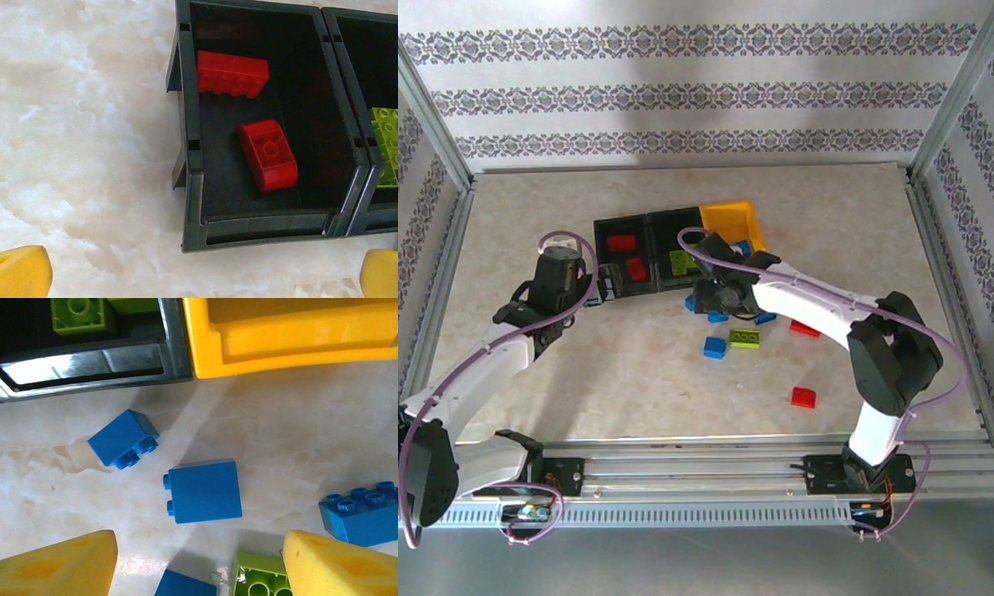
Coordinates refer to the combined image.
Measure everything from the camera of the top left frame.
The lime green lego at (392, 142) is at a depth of 29 cm.
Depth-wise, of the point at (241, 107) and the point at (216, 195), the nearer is the point at (216, 195).
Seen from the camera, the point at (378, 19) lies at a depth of 26 cm.
